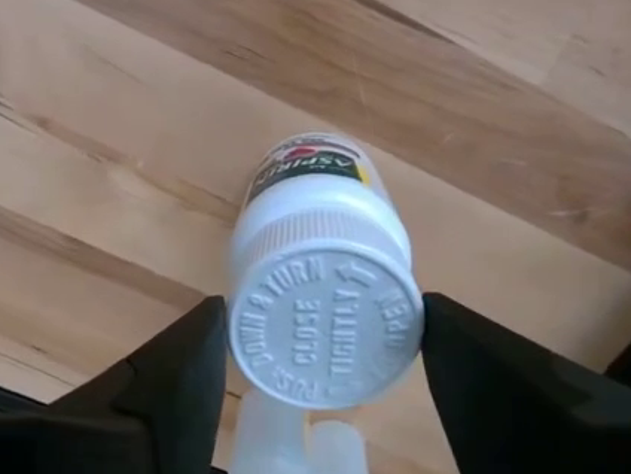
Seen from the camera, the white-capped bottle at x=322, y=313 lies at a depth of 10.0 centimetres.
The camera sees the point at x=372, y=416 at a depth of 24.2 centimetres.
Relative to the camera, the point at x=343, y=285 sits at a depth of 9.8 centimetres.
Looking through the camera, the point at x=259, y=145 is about 18.0 centimetres away.
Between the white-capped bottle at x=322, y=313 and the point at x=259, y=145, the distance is 9.6 centimetres.
